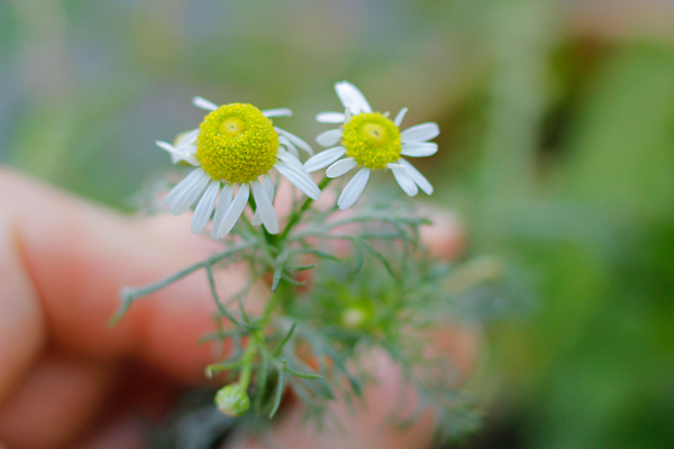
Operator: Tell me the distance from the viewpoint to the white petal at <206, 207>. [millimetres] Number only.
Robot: 69
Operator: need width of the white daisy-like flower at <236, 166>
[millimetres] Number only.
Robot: 15
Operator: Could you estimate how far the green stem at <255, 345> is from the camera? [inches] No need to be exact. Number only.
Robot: 3
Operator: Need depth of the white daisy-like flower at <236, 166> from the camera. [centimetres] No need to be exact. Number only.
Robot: 7
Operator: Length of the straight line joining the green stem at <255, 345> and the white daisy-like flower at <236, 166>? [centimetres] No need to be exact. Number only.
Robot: 2
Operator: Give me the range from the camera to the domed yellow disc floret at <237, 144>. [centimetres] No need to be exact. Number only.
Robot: 7
